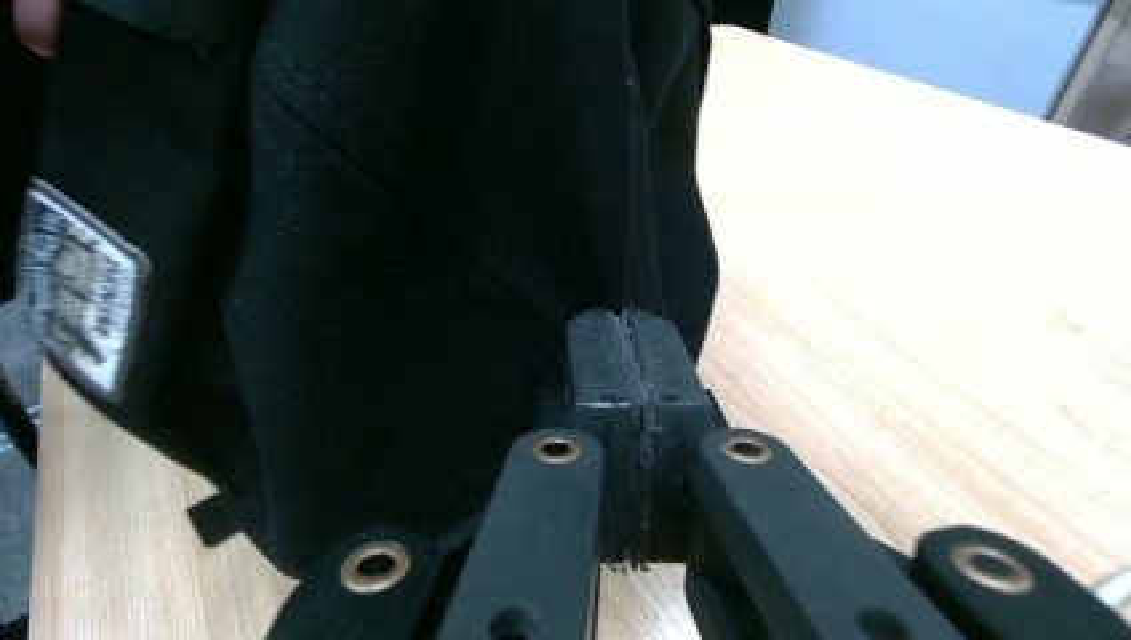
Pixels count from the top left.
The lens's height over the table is 19.6 centimetres.
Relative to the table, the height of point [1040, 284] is 0.0 centimetres.
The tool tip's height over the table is 11.3 centimetres.
